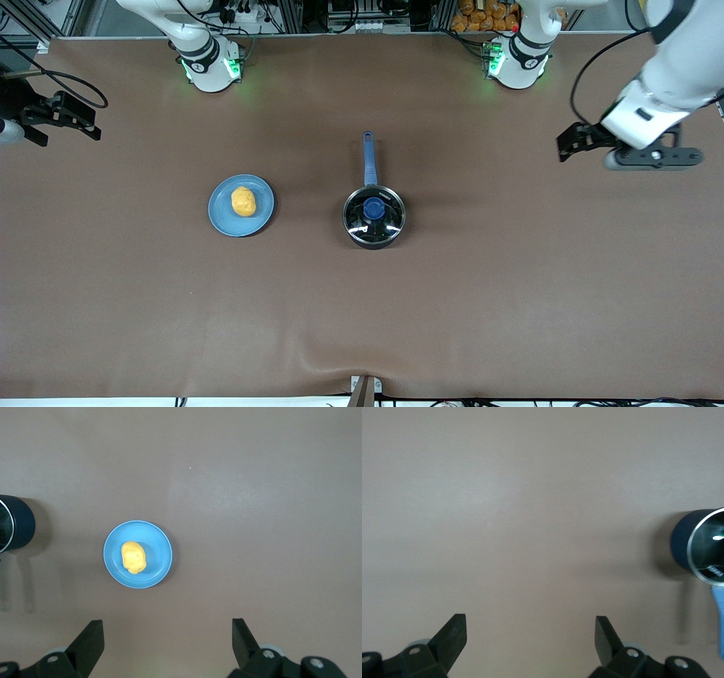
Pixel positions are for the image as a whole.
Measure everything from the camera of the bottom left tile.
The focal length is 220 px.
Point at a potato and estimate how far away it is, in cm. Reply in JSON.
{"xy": [134, 556], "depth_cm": 59.4}
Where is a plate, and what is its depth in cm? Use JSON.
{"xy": [159, 555], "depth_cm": 63.6}
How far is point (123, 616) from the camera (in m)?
0.68
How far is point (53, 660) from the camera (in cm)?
10.2
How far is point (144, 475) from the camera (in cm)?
61.4
